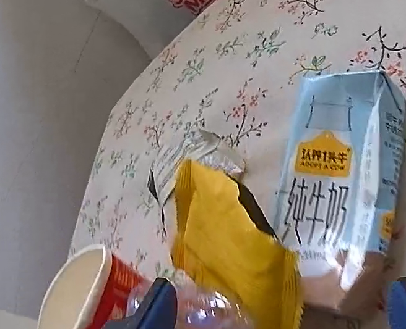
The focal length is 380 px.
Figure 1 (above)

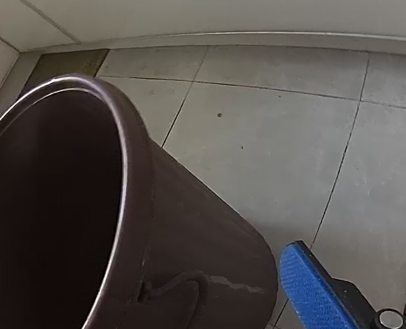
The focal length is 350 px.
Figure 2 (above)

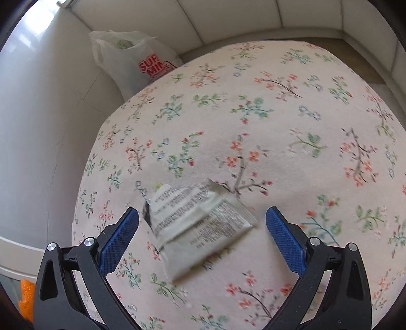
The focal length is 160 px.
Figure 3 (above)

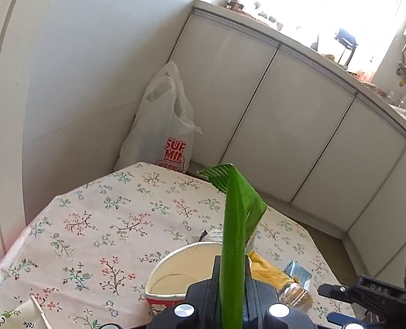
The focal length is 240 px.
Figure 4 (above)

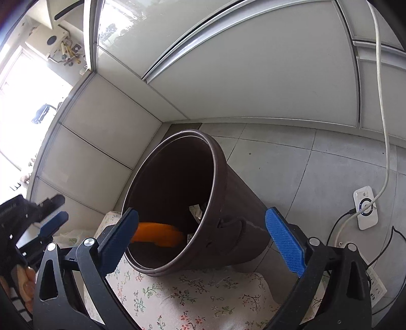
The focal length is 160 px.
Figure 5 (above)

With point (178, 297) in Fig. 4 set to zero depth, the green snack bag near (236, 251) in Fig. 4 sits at -0.123 metres.
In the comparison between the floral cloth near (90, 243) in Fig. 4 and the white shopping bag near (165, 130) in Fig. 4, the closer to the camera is the floral cloth.
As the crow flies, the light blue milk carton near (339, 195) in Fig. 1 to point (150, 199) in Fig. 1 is 0.232 metres.
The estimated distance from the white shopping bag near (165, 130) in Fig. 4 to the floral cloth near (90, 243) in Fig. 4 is 0.637 metres.
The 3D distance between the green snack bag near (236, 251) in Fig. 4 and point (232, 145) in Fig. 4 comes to 1.039 metres.
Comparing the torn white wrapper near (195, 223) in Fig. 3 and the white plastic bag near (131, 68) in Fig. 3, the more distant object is the white plastic bag.
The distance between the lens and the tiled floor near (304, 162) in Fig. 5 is 0.386 metres.
